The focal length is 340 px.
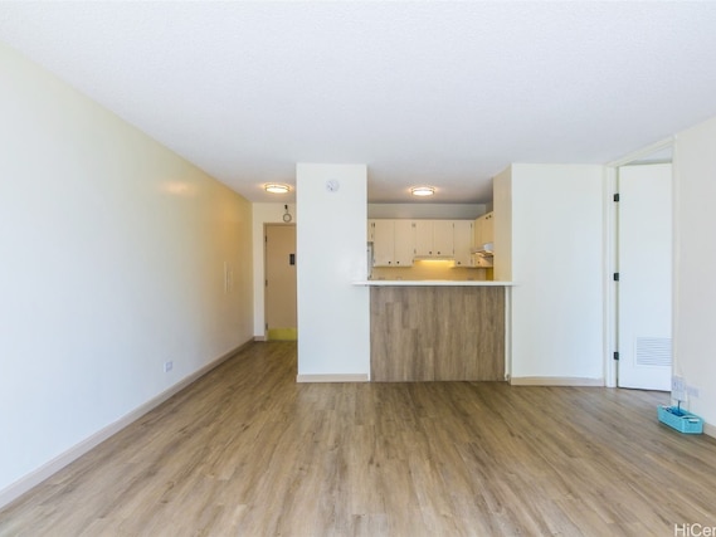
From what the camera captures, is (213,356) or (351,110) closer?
(351,110)

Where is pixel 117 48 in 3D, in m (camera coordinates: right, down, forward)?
(-1.25, -1.15, 1.85)

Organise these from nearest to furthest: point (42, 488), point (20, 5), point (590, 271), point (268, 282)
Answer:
point (20, 5) → point (42, 488) → point (590, 271) → point (268, 282)

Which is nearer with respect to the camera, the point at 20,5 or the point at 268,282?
the point at 20,5

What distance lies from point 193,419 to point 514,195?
3.83 metres

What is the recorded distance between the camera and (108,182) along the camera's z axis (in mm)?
2647

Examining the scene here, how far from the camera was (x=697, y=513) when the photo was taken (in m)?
1.64

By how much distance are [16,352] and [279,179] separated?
3.11 m

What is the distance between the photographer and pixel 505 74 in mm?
1965

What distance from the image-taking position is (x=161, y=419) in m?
2.93

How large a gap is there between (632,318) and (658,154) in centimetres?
167

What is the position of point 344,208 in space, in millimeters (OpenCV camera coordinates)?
(-148, -681, 3841)

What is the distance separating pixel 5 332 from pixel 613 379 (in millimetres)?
4976

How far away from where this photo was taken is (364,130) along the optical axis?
2.85 metres

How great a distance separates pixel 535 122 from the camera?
2610 millimetres

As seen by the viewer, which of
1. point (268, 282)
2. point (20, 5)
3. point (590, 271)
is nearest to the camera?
point (20, 5)

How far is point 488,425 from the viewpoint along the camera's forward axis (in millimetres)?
2695

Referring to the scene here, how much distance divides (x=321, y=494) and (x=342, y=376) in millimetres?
1977

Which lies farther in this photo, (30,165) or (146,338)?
(146,338)

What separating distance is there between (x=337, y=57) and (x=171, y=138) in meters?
2.01

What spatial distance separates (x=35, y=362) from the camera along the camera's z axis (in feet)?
6.62

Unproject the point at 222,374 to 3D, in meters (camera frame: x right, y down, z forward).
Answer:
(-1.64, 1.29, 4.22)

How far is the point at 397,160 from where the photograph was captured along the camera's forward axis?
3651 millimetres
